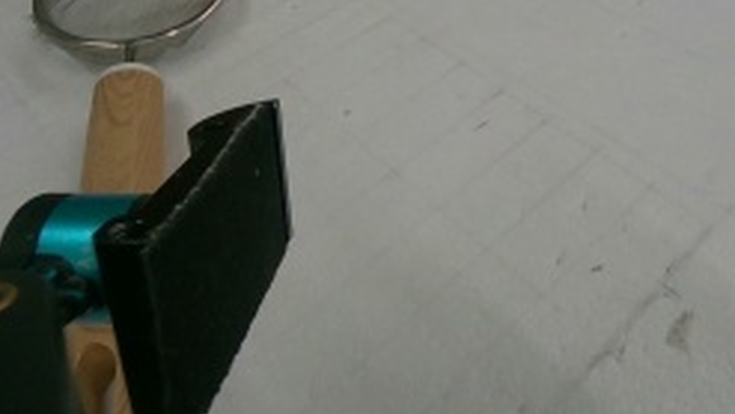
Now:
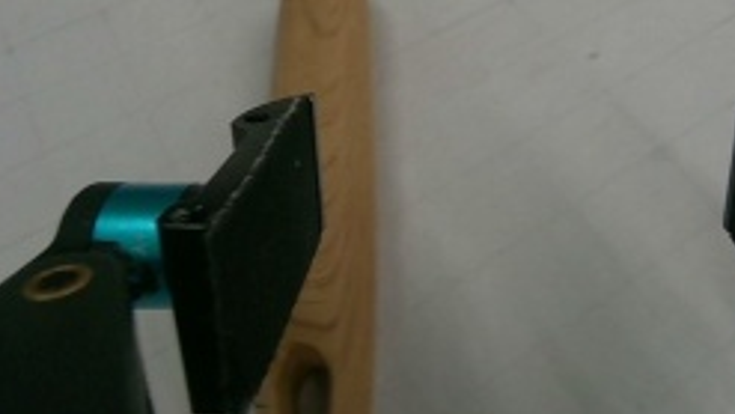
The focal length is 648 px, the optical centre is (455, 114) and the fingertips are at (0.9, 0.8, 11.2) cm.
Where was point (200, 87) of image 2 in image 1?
[33, 185]
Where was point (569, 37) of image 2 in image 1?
[330, 101]
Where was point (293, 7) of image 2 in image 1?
[97, 108]
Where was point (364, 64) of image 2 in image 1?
[161, 144]
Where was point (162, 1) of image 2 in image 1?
[1, 124]
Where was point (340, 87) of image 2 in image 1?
[131, 160]
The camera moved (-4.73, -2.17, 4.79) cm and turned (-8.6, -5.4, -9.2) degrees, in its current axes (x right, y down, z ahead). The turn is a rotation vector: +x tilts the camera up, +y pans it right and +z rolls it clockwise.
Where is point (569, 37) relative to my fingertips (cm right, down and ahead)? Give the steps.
Same point in image 1: (330, 101)
Lens distortion: small
Without the rotation = (330, 101) rotated by (8.6, 5.4, 9.2) degrees = (402, -11)
Parallax in x = 402 - 569 = -167 px
Pixels from centre = 402 - 455 = -53 px
Depth = (focal length · move right - pixels from centre · move ahead) / parallax = (648 · (-4.73) - (-53) · 4.79) / (-167) = (-3065.04 - (-253.87)) / (-167) = -2811.17 / (-167) = 16.8 cm
Right of the camera = (x - centre x) · depth / focal length = (569 - 455) · 16.8 / 648 = 3.0 cm
Down from the camera = (y - centre y) · depth / focal length = (37 - 114) · 16.8 / 648 = -2.0 cm
Offset = (right, down, depth) - fingertips = (3.0, -2.0, 16.8) - (0.9, 0.8, 11.2) = (2.1, -2.8, 5.6) cm
Between the fingers? no
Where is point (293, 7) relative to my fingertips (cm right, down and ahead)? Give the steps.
Same point in image 1: (97, 108)
Lens distortion: small
Without the rotation = (97, 108) rotated by (8.6, 5.4, 9.2) degrees = (180, -39)
Parallax in x = 180 - 293 = -113 px
Pixels from centre = 180 - 455 = -275 px
Depth = (focal length · move right - pixels from centre · move ahead) / parallax = (648 · (-4.73) - (-275) · 4.79) / (-113) = (-3065.04 - (-1317.25)) / (-113) = -1747.79 / (-113) = 15.5 cm
Right of the camera = (x - centre x) · depth / focal length = (293 - 455) · 15.5 / 648 = -3.9 cm
Down from the camera = (y - centre y) · depth / focal length = (7 - 114) · 15.5 / 648 = -2.6 cm
Offset = (right, down, depth) - fingertips = (-3.9, -2.6, 15.5) - (0.9, 0.8, 11.2) = (-4.8, -3.4, 4.3) cm
Between the fingers? no
